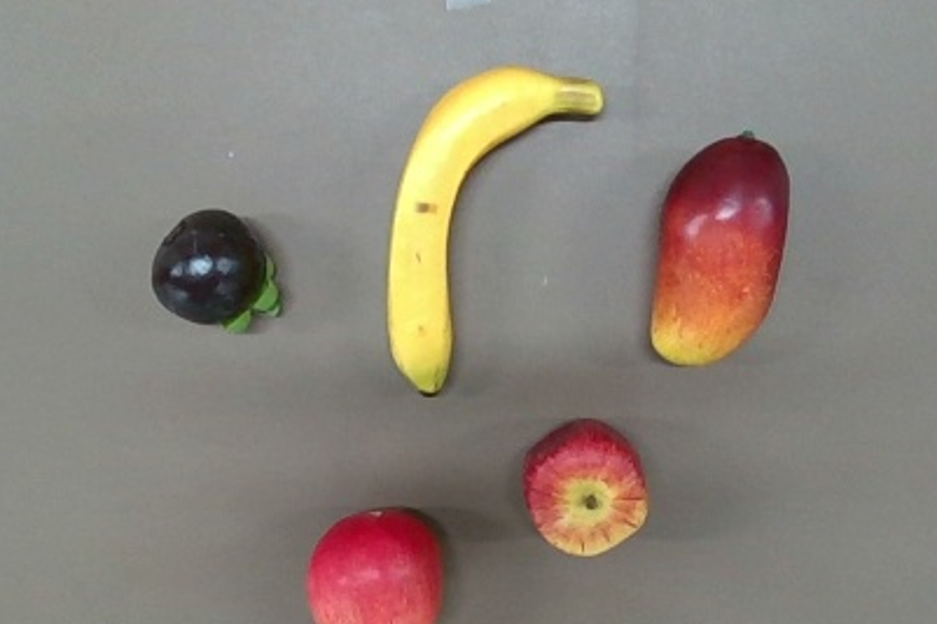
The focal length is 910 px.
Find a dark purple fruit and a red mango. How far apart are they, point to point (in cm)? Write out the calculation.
Dark purple fruit: at (211, 272), depth ≈ 47.0 cm
Red mango: at (725, 218), depth ≈ 44.0 cm
Gap in the image plane ≈ 25.9 cm
Depth gap = 47.0 − 44.0 = 3.0 cm
Distance = √(gap in the image plane² + depth gap²) = √(25.9² + 3.0²) = 26.1 cm
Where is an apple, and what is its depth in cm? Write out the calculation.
Pixel: (585, 475)
Opposite edges: (555, 428), (614, 545)
Apparent span = √((614 − 555)² + (545 − 428)²) = 131 px
Physical span ≈ 6.9 cm
Distance = focal length × physical span / apparent span = 910 × 6.9 / 131 = 47.9 cm
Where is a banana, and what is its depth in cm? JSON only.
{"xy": [496, 104], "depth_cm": 46.5}
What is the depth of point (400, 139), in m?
0.504
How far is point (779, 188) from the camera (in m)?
0.441
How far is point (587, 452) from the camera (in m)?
0.471
